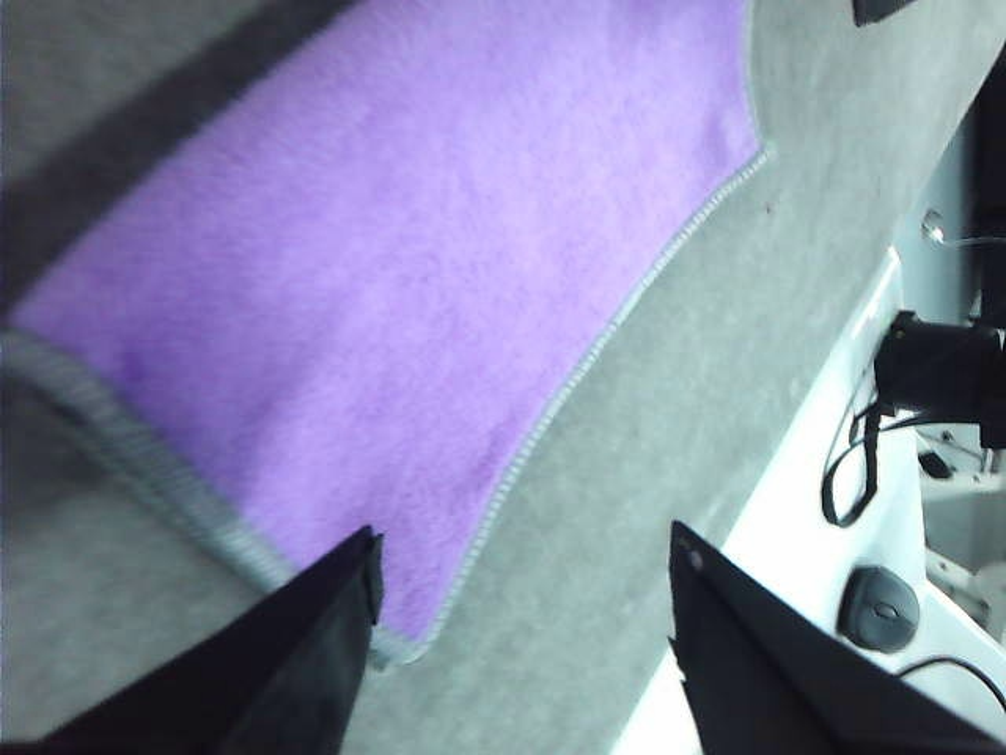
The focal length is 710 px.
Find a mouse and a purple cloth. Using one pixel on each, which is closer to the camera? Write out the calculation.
Mouse: at (877, 614), depth ≈ 50.8 cm
Purple cloth: at (348, 298), depth ≈ 15.0 cm
Depths: 15.0 < 50.8
Closer: purple cloth
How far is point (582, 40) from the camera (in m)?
0.199
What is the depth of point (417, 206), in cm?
16.2
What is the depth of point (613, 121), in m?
0.217
